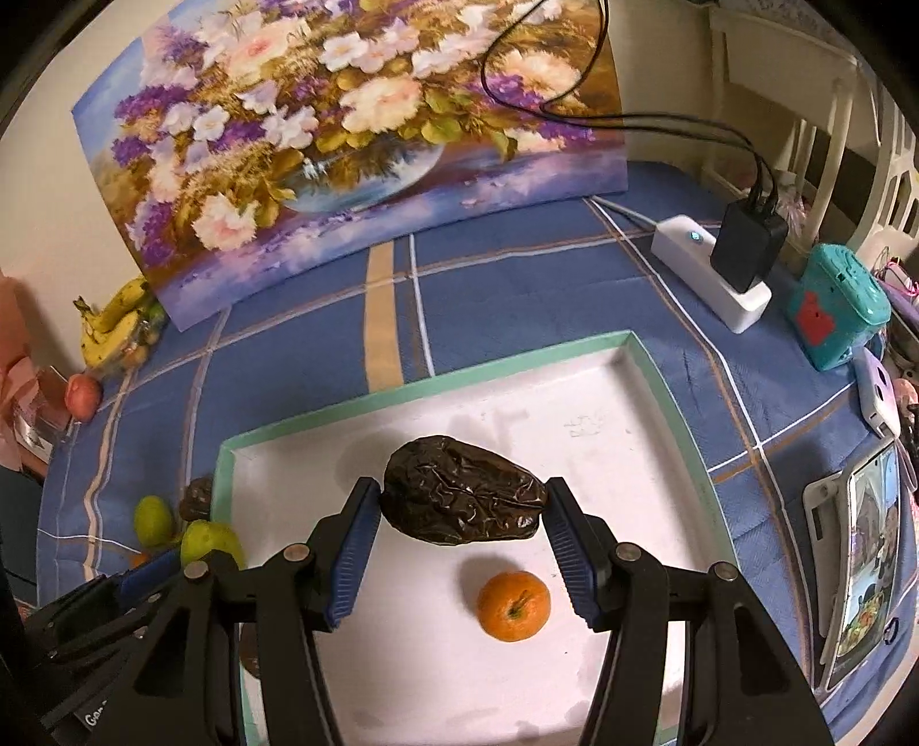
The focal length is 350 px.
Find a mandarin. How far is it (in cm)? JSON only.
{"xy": [514, 606], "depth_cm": 13.3}
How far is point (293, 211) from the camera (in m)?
0.293
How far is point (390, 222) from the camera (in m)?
0.322
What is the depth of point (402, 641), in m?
0.155
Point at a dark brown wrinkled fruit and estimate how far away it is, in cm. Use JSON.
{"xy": [437, 482], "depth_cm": 9.8}
